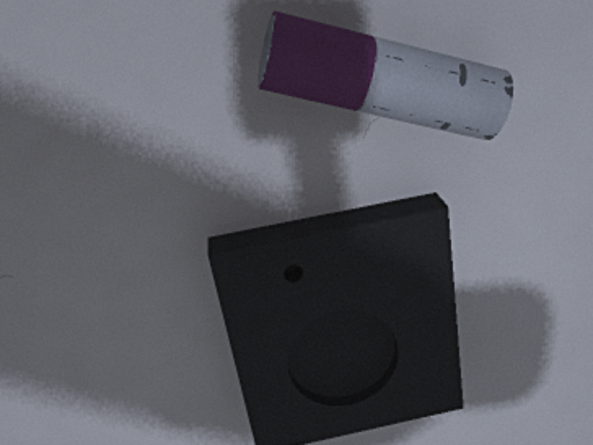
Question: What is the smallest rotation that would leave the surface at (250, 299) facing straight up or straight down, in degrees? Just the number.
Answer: 0

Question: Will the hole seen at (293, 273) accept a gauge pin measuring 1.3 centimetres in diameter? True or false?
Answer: false

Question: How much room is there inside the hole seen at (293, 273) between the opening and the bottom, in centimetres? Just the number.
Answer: 0.8

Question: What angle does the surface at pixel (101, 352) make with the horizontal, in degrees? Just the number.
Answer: 0

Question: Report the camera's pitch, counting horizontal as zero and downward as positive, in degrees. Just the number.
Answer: 67

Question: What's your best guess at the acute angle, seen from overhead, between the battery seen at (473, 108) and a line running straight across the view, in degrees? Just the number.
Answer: 13

